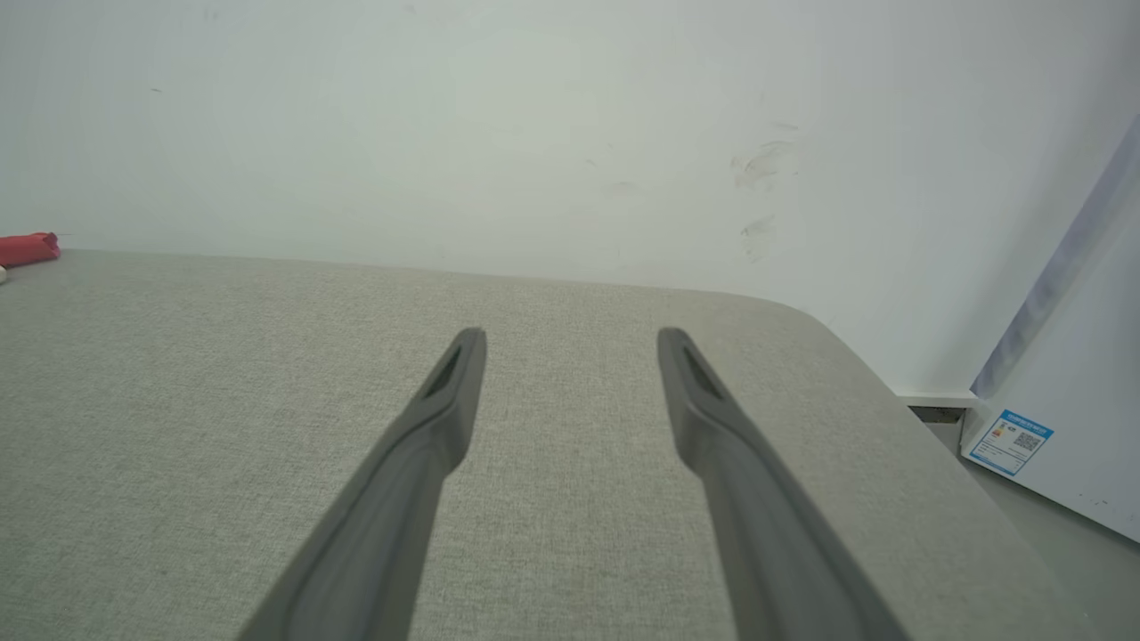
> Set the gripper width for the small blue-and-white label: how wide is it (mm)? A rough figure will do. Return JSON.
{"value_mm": 98}
